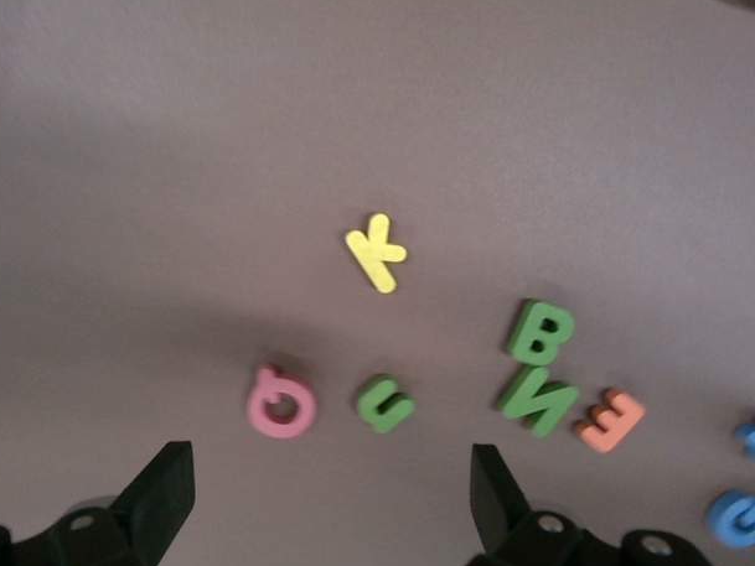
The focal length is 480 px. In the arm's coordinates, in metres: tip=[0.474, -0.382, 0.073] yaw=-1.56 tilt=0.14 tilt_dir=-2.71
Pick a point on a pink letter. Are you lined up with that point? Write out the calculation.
Pink letter: at (274, 384)
Going straight down, the gripper lands at: (332, 378)
Offset right in the picture ≈ -0.028 m
Offset up in the picture ≈ 0.001 m
Picture right, in the arm's axes = (cos(yaw), sin(yaw)) = (cos(-1.56), sin(-1.56)) = (0.011, -1.000)
Picture up, in the arm's axes = (-sin(yaw), cos(yaw)) = (1.000, 0.011)
Move = offset right · picture right + offset up · picture up = -0.028 · (0.011, -1.000) + 0.001 · (1.000, 0.011) = (0.001, 0.028) m
New position = tip + move = (0.474, -0.382) + (0.001, 0.028) = (0.475, -0.354) m
Length of the move = √(0.001² + 0.028²) = 0.028 m
Lined up (within 0.02 m)? 0.028 ≥ 0.02, so no
